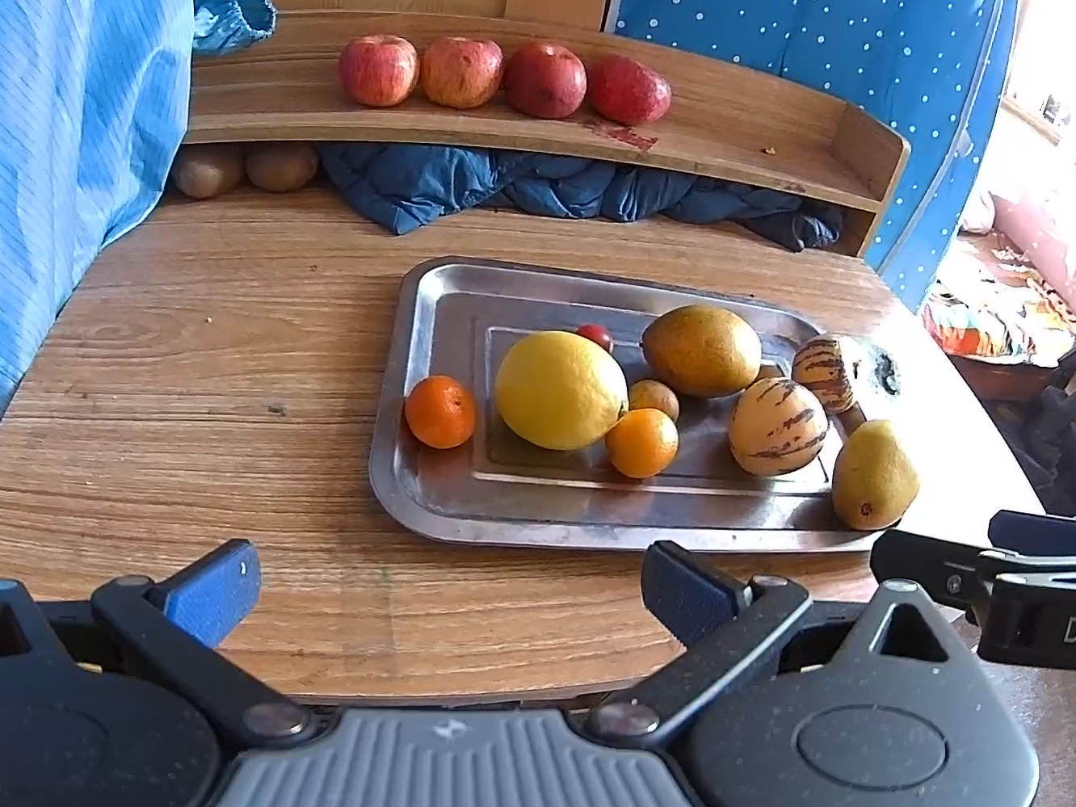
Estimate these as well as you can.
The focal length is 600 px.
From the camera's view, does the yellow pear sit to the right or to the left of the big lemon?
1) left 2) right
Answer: 2
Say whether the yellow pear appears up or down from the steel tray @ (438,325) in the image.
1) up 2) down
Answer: 2
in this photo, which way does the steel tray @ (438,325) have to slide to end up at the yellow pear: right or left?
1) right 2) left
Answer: 1
